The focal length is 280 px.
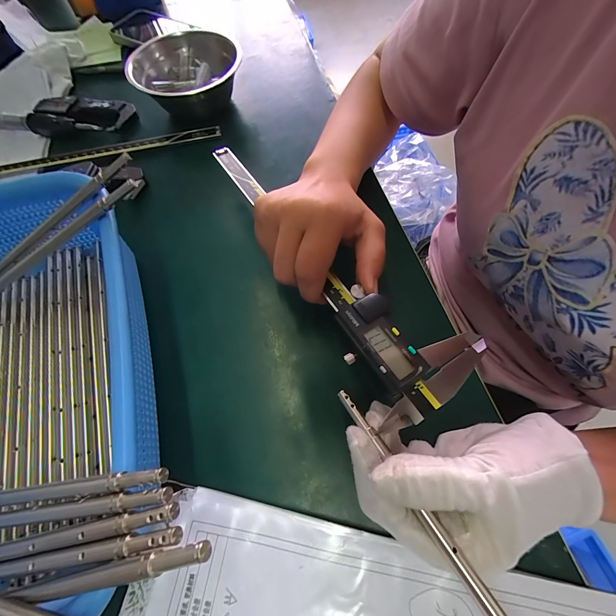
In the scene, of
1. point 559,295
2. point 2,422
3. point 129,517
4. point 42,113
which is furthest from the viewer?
point 42,113

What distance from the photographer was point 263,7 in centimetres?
67.1

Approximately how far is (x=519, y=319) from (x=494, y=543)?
0.560ft

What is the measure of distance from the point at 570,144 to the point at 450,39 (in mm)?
110

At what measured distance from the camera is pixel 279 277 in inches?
7.52

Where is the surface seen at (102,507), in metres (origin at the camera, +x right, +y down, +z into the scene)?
(-0.091, 0.088, 0.126)

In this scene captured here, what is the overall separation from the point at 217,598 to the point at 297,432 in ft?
0.332

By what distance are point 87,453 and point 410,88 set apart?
1.192 feet

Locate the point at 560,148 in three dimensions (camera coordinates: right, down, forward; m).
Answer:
(0.143, -0.090, 0.160)

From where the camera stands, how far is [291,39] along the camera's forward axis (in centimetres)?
42.2

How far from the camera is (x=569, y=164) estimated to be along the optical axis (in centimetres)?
16.0

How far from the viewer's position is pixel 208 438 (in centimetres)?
20.7

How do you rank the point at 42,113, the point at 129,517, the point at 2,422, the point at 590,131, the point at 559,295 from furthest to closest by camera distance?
the point at 42,113 → the point at 2,422 → the point at 559,295 → the point at 590,131 → the point at 129,517

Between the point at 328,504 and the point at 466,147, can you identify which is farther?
the point at 466,147

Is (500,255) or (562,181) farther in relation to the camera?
(500,255)

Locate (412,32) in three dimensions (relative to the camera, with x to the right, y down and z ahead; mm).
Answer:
(80, -210, 217)

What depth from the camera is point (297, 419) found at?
8.35 inches

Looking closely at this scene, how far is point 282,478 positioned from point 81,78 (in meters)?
0.537

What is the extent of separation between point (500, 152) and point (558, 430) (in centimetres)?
17.5

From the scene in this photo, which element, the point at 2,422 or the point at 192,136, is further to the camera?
the point at 192,136

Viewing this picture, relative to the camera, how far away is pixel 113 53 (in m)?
0.396

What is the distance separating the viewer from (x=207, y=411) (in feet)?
0.704

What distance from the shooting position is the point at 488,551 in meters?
0.128
